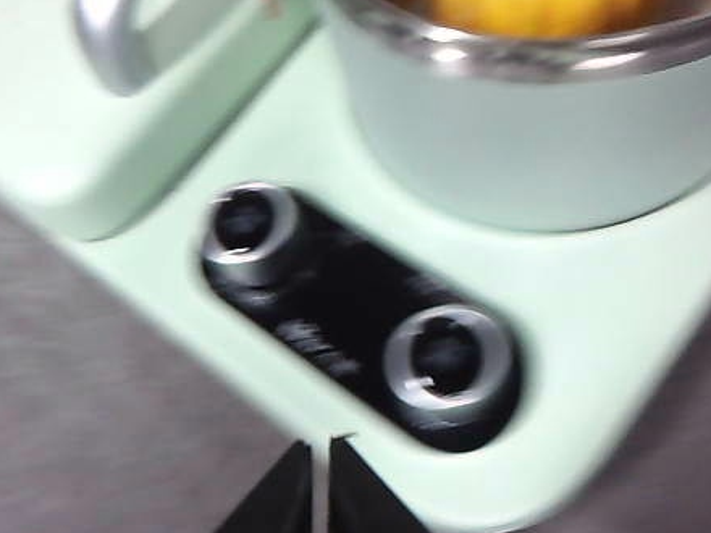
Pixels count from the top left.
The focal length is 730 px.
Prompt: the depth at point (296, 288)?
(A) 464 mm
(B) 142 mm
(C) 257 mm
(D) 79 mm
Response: (C) 257 mm

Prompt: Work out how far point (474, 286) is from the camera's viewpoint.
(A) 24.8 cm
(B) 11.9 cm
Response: (A) 24.8 cm

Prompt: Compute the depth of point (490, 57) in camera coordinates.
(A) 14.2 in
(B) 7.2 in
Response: (B) 7.2 in

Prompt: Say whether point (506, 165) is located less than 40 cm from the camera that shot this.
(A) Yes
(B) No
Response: (A) Yes

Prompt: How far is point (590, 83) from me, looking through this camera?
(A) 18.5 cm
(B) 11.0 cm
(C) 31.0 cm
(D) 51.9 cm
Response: (A) 18.5 cm

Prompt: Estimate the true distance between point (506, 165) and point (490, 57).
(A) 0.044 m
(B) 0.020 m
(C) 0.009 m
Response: (A) 0.044 m

